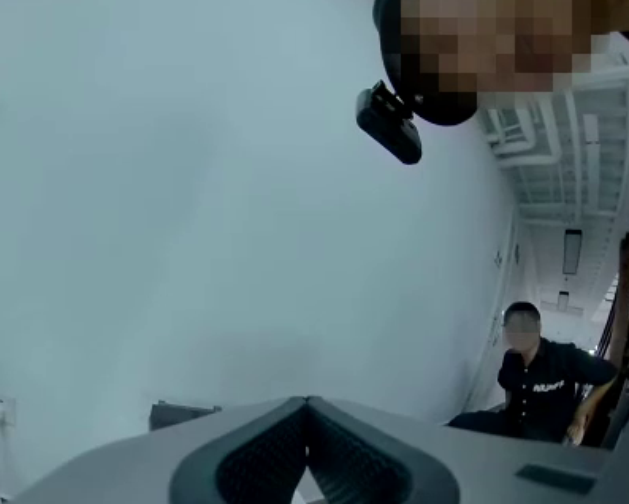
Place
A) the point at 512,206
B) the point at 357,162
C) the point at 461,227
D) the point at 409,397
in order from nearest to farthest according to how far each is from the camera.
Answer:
the point at 357,162
the point at 409,397
the point at 461,227
the point at 512,206

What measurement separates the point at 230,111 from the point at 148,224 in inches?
13.20

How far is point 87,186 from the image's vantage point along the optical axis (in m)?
0.364

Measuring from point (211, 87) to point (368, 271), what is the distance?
2.332ft

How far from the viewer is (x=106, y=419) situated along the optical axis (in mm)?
357

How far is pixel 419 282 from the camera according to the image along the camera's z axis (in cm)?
100.9

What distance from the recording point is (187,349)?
1.578 feet

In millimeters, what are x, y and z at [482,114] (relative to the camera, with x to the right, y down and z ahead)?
(1331, -1118, 1601)

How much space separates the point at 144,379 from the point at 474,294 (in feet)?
5.940

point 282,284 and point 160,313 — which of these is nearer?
point 160,313

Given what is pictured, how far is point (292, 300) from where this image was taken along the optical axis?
2.104 ft

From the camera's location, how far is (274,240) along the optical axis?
0.611 meters

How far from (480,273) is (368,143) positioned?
4.316 ft

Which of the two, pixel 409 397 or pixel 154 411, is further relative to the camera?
pixel 409 397

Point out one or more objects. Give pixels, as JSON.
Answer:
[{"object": "seated person", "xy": [541, 378]}]

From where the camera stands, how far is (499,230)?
70.45 inches

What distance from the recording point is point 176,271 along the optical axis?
0.474 meters

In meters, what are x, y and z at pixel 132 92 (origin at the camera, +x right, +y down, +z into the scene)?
(-0.390, -0.367, 0.402)
